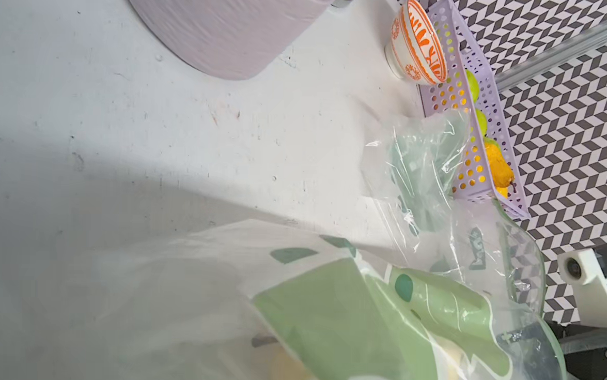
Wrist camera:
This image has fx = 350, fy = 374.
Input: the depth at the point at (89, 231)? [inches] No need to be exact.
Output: Roughly 7 inches
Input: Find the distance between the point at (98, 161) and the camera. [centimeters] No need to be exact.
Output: Roughly 19 centimeters
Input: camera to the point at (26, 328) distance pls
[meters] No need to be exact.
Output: Roughly 0.15 meters
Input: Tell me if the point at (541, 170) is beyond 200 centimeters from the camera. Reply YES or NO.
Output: NO
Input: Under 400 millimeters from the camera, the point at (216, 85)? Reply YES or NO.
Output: YES
